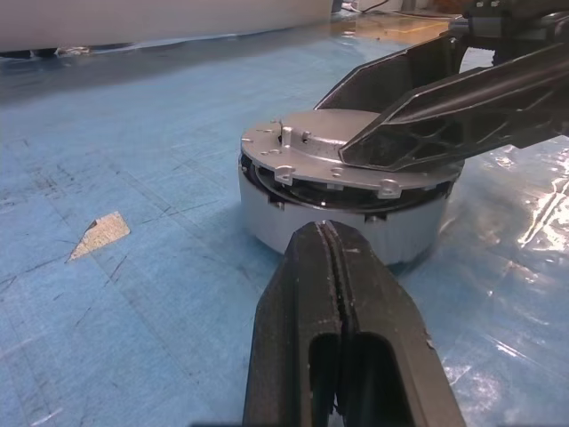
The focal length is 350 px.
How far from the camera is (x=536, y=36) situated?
0.402 feet

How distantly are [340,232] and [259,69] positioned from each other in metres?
0.433

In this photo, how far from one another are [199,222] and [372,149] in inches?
3.84

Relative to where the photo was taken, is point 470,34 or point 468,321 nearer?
point 468,321

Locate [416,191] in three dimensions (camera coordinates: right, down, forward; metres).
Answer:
(0.045, -0.008, 0.120)

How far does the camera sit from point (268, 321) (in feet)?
0.210

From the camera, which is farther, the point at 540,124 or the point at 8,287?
the point at 8,287

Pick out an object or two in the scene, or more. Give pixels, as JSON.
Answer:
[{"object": "round motor housing", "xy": [342, 219]}]

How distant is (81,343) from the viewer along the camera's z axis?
0.117m

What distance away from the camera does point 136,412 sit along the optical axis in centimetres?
9.8

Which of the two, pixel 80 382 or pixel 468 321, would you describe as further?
pixel 468 321

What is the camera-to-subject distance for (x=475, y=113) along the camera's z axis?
0.341ft

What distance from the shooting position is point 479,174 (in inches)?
8.66

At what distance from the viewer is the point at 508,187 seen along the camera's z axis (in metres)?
0.207

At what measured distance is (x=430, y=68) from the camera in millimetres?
163

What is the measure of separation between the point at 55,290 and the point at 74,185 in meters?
0.094

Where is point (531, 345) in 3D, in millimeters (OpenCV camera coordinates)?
(85, 46, 120)

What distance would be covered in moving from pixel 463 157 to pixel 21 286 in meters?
0.175
